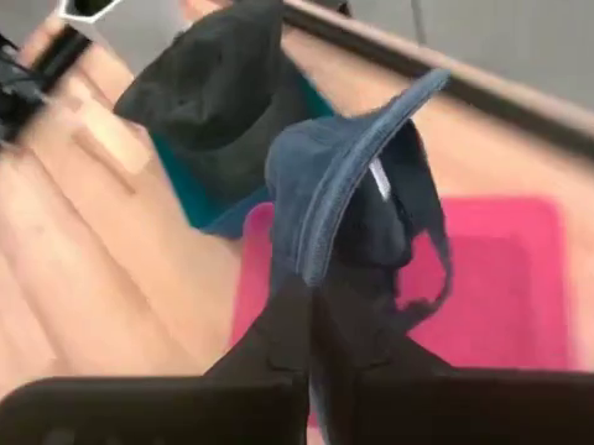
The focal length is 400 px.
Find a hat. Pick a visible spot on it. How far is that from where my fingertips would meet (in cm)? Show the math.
Where the fingertips would meet: at (307, 293), depth ~ 10.9 cm
Hat: at (215, 98), depth ~ 39.2 cm
Ahead = object depth - fingertip depth = 39.2 - 10.9 = 28.3 cm
Right of the fingertips ~ -6.2 cm
Down from the fingertips ~ -14.3 cm
Distance = sqrt(ahead**2 + right**2 + down**2) = sqrt(28.3**2 + (-6.2)**2 + (-14.3)**2) = 32.3 cm
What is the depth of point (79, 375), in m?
0.480
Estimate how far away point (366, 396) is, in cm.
5.8
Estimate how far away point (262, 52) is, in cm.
39.2
